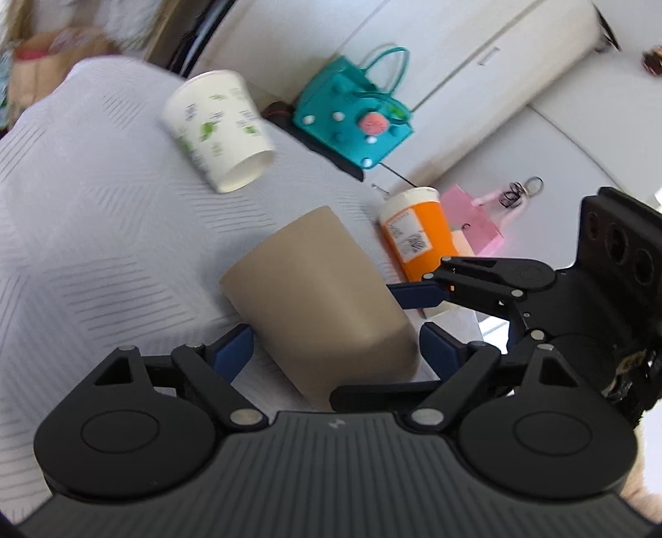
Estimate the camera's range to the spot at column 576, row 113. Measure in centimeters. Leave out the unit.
79
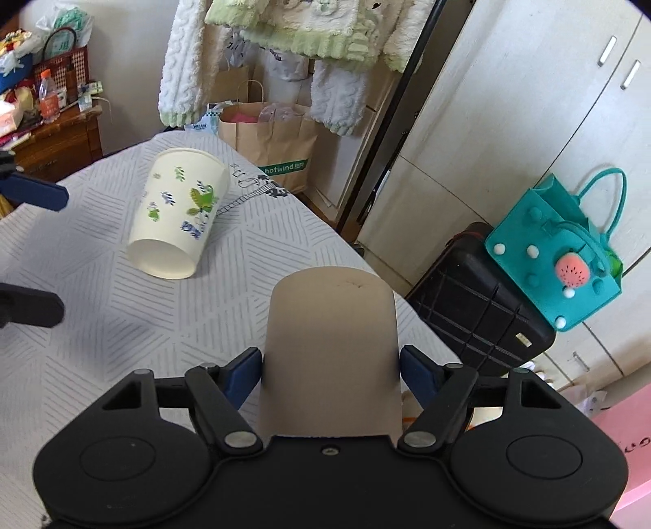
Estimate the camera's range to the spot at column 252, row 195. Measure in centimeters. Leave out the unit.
27
